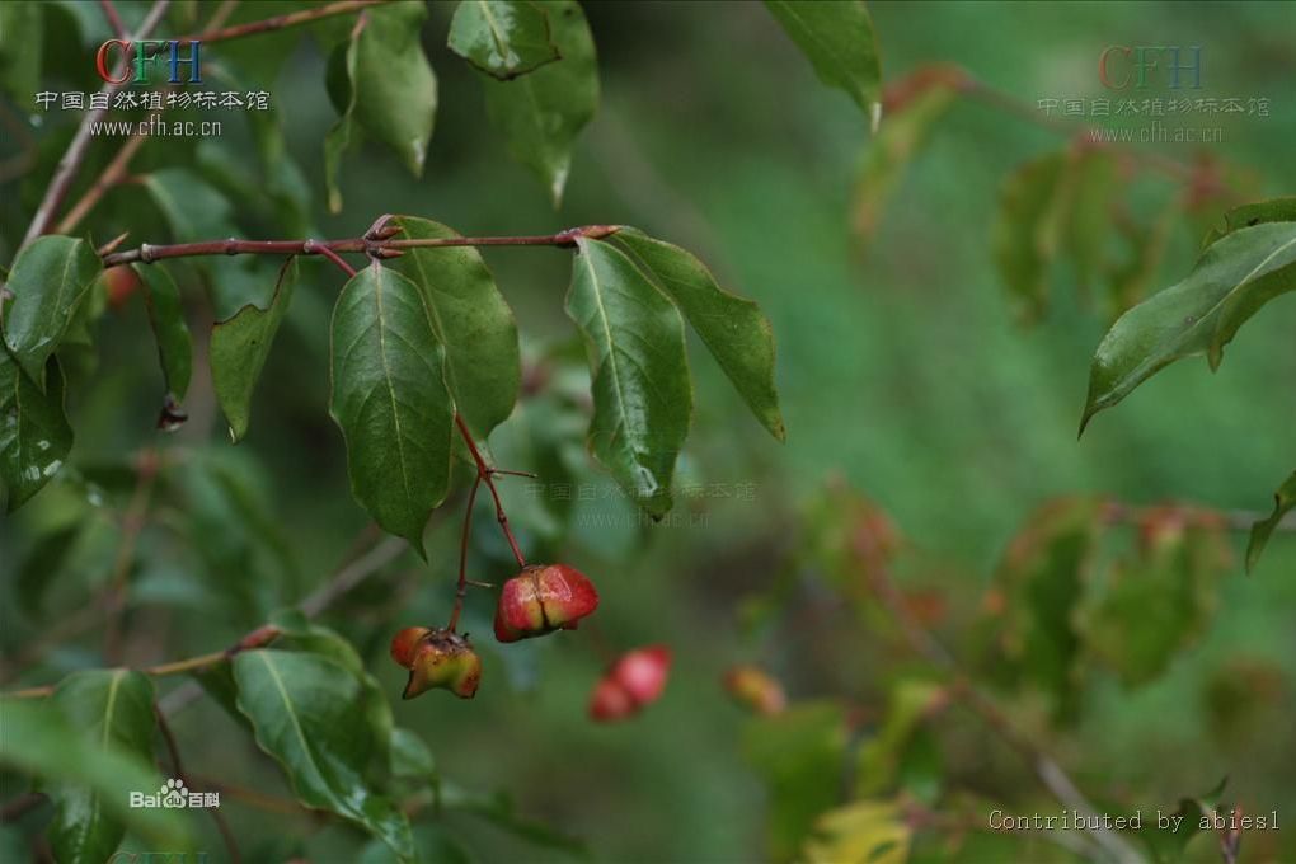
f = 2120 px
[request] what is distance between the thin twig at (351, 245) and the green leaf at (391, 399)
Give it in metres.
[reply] About 0.021 m.
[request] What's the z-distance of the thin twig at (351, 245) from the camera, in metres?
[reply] 0.282 m from the camera.
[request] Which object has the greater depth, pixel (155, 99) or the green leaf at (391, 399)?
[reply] Pixel (155, 99) is the more distant one.
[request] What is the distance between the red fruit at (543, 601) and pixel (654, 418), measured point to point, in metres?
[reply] Straight line: 0.030 m.
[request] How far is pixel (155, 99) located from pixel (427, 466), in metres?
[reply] It comes to 0.131 m.
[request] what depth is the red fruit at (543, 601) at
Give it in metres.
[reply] About 0.291 m from the camera.
